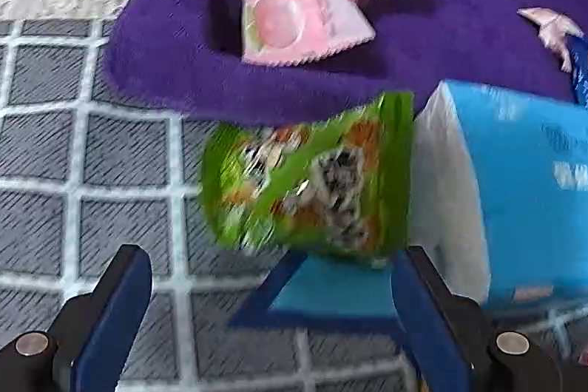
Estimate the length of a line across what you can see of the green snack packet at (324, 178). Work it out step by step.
True span ≈ 7.6 cm
Edges: (198, 178), (409, 178)
Span in the image = 409 − 198 = 211 px
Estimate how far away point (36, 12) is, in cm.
22.3
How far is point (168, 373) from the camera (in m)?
0.138
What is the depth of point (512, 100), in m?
0.162
